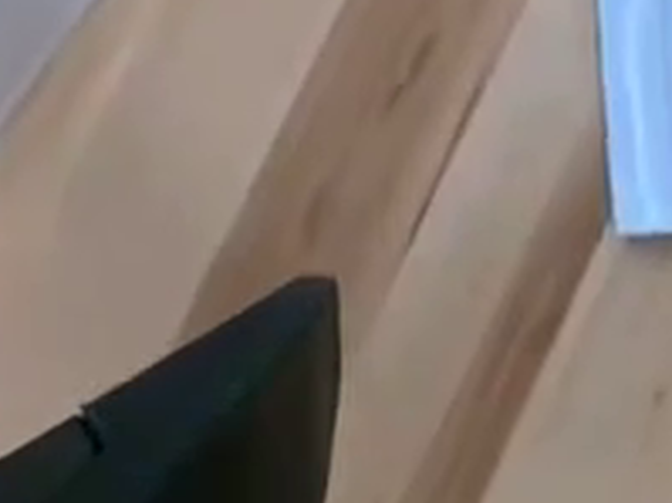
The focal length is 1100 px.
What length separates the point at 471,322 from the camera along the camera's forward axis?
0.949ft

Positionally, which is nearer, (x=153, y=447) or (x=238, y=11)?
(x=153, y=447)

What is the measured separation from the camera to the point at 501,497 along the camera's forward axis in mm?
285

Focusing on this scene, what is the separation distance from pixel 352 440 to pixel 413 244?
53 mm

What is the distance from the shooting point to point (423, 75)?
0.295 metres

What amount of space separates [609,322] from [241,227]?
0.101m

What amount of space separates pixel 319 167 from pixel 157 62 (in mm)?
53

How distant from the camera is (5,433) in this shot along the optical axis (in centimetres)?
29.9

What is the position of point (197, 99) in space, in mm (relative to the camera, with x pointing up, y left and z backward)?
(41, 36, -301)

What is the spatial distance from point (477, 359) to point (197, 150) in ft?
0.306

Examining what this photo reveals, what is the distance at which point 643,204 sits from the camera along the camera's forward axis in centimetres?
28.4

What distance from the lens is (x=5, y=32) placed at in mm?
276

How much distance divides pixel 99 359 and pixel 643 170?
151 millimetres

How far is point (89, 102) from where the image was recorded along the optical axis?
0.997ft

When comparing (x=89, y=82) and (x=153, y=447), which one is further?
(x=89, y=82)

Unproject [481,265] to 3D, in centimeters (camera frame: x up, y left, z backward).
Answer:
(-0.3, -3.9, -29.0)

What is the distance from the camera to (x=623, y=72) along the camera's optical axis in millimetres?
288

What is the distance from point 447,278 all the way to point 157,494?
226mm

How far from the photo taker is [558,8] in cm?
29.3

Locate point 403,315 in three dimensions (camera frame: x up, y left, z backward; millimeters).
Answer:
(-17, -19, -291)
